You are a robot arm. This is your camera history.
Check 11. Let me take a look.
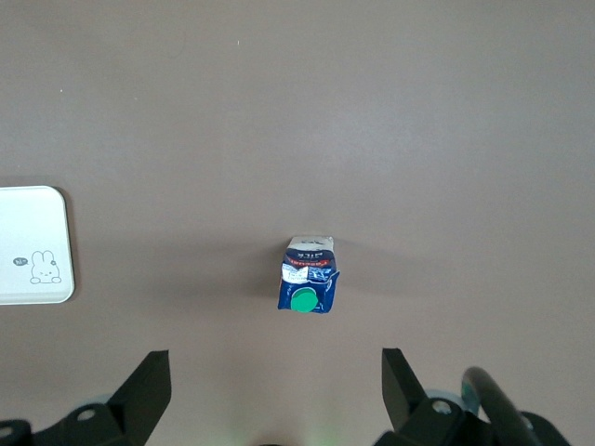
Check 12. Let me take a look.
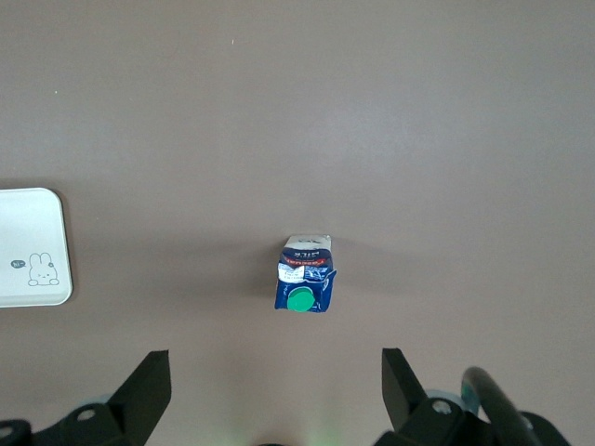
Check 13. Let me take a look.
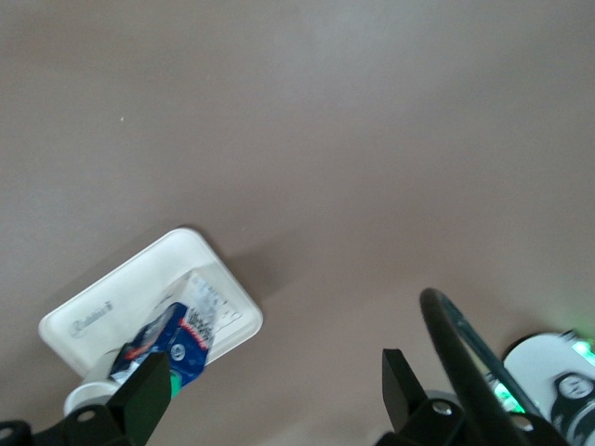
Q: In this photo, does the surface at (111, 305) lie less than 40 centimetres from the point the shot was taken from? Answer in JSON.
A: {"answer": false}
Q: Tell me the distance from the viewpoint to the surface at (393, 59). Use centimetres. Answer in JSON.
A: {"answer_cm": 50.2}
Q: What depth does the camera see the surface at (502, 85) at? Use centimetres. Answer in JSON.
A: {"answer_cm": 52.5}
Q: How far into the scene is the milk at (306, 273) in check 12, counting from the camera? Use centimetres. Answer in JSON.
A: {"answer_cm": 44.7}
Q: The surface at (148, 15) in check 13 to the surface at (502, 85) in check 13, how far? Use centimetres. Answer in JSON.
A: {"answer_cm": 50.3}
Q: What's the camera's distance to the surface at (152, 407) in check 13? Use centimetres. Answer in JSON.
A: {"answer_cm": 13.0}
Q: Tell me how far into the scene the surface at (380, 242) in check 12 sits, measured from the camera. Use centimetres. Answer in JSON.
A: {"answer_cm": 63.9}
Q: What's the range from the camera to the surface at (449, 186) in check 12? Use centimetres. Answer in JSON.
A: {"answer_cm": 62.0}
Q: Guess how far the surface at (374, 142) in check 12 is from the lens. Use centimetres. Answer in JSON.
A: {"answer_cm": 61.6}
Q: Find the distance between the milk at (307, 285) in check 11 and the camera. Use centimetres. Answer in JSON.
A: {"answer_cm": 45.0}
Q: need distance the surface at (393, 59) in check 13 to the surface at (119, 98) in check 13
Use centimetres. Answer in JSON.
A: {"answer_cm": 38.3}
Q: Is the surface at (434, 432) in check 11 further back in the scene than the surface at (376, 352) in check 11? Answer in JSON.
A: {"answer": false}
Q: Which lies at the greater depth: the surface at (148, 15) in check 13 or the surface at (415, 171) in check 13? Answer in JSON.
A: {"answer": "surface at (415, 171) in check 13"}
